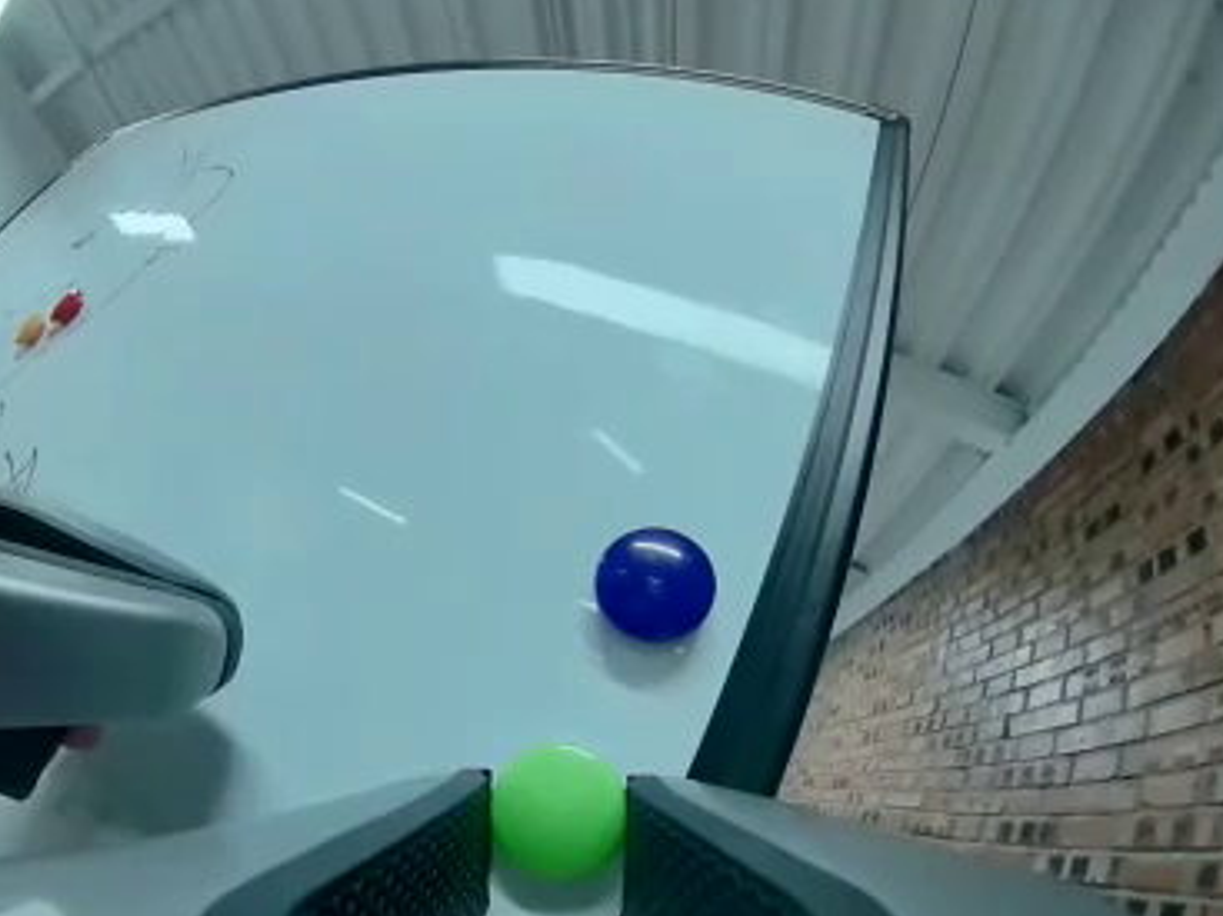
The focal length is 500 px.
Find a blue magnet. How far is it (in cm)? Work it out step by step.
Position in the image: (658, 584)
Edge pixels: (594, 586), (714, 586)
Apparent size = 714 - 594 = 120 px
Physical size ≈ 2.9 cm
Depth = focal length × physical size / apparent size = 500 × 2.9 / 120 = 12.1 cm
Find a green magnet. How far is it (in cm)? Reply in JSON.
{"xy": [564, 811], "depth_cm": 11.0}
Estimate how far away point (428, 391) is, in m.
0.164
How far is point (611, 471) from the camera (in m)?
0.143
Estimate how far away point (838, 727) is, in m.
1.864
